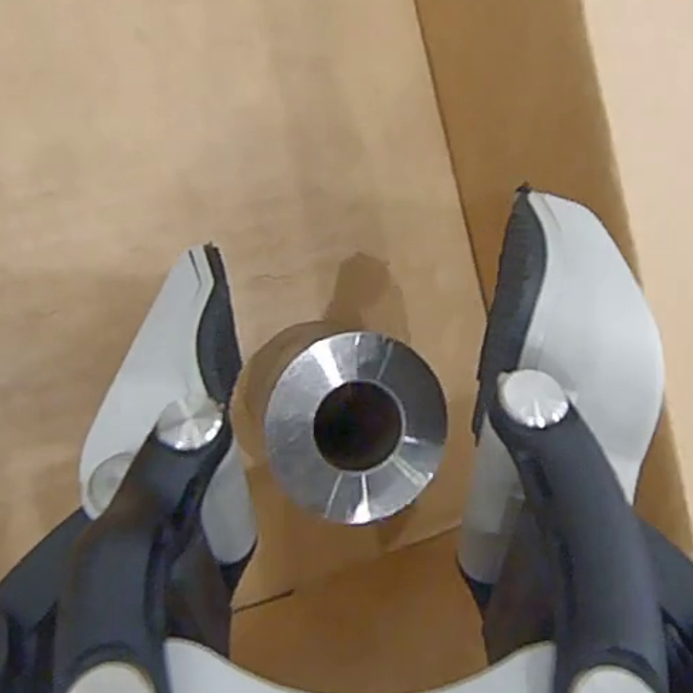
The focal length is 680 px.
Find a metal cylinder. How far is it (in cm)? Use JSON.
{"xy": [355, 409], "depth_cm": 14.2}
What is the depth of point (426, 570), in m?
0.18
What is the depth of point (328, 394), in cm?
13.5
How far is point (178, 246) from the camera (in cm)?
17.7
